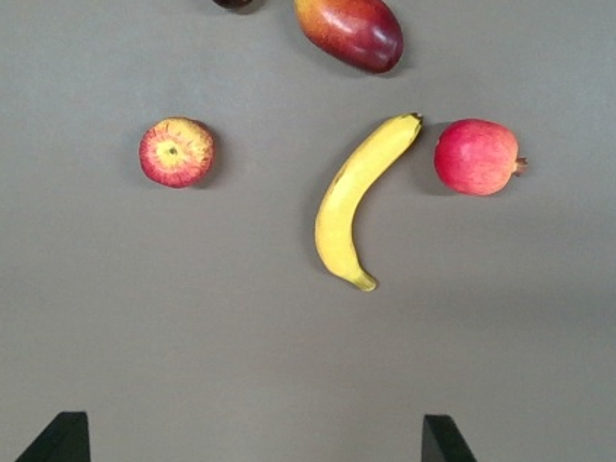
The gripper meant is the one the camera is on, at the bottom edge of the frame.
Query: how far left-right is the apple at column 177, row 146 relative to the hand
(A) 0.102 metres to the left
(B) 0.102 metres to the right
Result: A
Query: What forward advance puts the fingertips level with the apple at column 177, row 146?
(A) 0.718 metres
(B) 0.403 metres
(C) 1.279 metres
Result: B
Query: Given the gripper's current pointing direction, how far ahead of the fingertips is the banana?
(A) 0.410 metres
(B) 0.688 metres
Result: A
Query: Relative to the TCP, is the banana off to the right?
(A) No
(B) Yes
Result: B
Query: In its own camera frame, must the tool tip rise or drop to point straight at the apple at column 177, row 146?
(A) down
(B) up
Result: B
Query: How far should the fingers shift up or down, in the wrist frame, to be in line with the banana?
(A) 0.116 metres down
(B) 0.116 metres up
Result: B
